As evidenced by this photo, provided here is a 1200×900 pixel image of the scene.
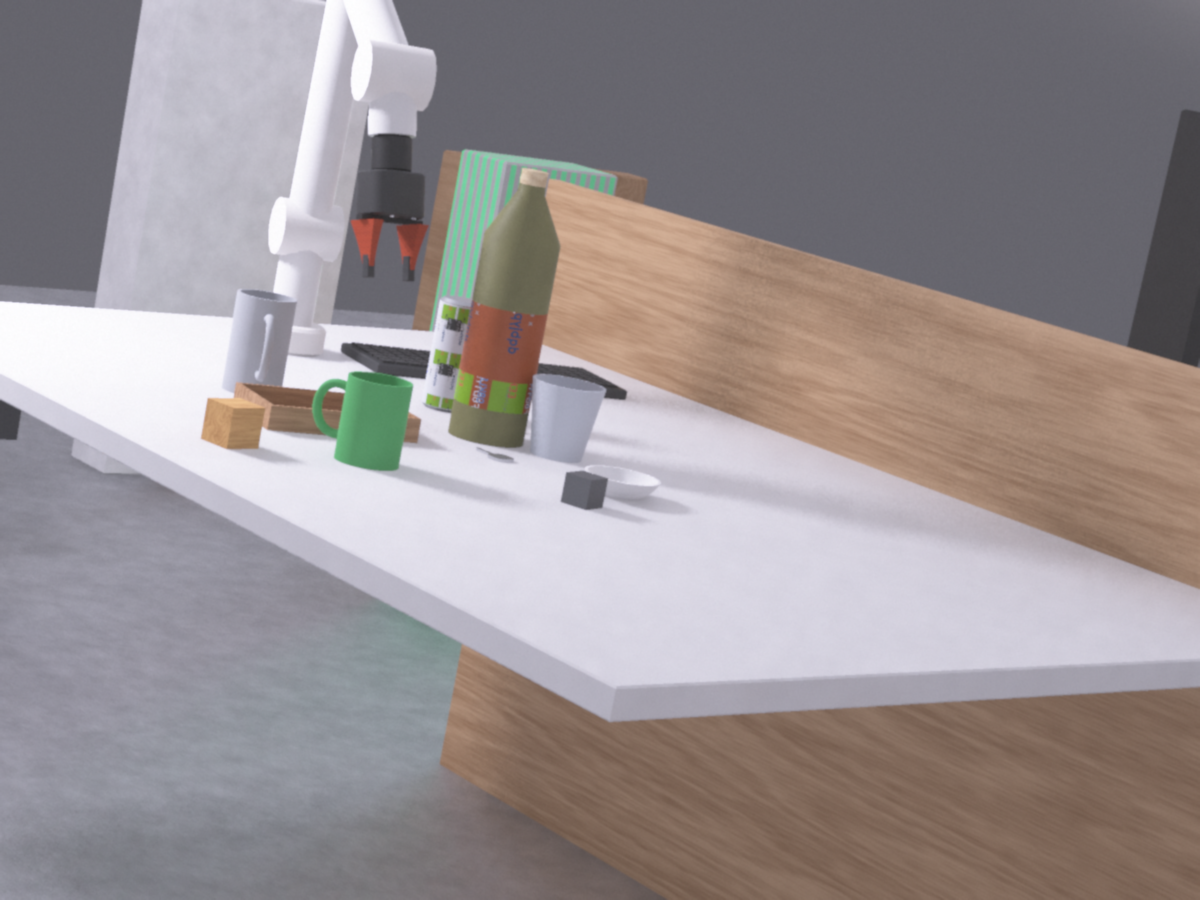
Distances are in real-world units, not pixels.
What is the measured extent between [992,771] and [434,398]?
80.6cm

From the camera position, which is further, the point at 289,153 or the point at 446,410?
the point at 289,153

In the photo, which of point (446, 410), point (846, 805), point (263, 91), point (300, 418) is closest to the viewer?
point (300, 418)

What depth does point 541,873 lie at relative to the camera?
139.56 inches

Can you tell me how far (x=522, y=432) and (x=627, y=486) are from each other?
241 mm

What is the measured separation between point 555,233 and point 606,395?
521 millimetres

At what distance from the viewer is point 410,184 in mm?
2937

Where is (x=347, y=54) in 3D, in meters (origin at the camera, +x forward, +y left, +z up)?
(3.199, 0.312, 0.489)

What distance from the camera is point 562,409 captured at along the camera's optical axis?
2.891 meters

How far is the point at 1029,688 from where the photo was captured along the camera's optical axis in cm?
237.9

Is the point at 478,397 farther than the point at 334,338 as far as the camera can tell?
No

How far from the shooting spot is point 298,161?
3.246 meters

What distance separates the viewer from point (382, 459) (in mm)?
2674

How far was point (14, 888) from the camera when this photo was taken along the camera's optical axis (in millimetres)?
3141

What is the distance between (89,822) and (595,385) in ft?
3.233

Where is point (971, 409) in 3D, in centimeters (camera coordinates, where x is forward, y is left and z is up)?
(315.3, -45.2, 4.9)

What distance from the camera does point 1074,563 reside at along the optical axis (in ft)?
9.527
